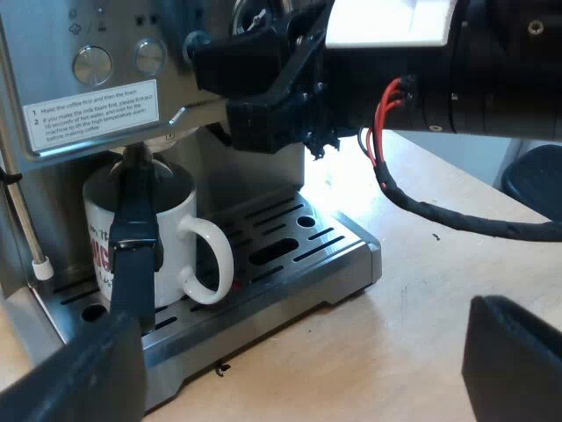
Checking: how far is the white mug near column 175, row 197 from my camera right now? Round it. Roughly 39 centimeters.
